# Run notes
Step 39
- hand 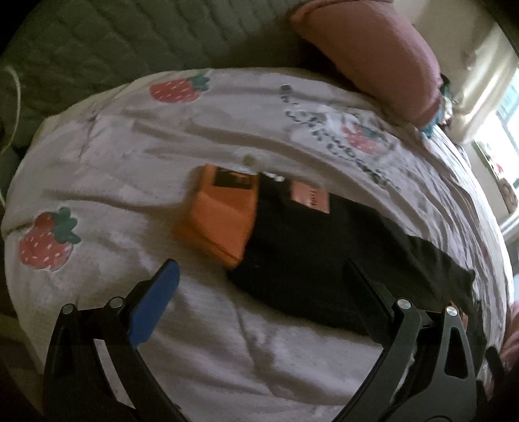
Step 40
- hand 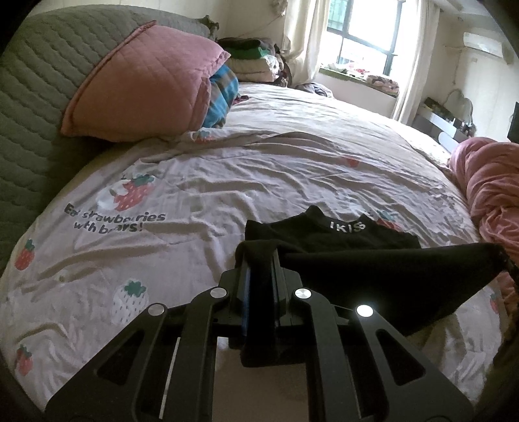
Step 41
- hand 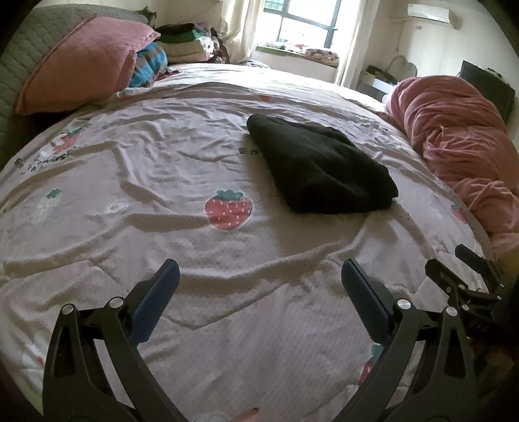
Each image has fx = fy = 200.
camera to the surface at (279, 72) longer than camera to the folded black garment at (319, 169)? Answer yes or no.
yes
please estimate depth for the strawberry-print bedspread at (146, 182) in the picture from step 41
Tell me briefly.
Depth: 25.4 cm.
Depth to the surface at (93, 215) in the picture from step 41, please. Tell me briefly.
It's about 18.7 cm away.
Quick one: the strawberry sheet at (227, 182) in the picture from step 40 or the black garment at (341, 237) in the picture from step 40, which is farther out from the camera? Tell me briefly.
The strawberry sheet, it's more distant.
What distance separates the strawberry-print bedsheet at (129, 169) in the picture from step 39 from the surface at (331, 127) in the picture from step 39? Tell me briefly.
28.5 cm
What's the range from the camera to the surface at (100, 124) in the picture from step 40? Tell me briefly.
Roughly 38.6 cm from the viewpoint.
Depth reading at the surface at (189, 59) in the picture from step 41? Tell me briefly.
The depth is 128.9 cm.
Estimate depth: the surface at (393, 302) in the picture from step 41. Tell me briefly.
Around 6.7 cm.
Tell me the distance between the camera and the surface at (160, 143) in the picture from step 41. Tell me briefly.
33.2 cm.
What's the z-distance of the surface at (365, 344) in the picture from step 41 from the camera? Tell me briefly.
Its depth is about 13.1 cm.
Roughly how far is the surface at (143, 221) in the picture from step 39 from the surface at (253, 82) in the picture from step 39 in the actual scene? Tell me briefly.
Straight line: 23.5 cm.
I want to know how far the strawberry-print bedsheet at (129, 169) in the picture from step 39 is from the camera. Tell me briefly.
About 14.4 cm.
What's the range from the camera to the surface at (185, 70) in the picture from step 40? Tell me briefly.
Close to 45.0 cm.
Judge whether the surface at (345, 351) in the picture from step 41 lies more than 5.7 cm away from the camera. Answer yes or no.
yes
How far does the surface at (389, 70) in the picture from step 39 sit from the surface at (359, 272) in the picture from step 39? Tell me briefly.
That's roughly 50.3 cm.
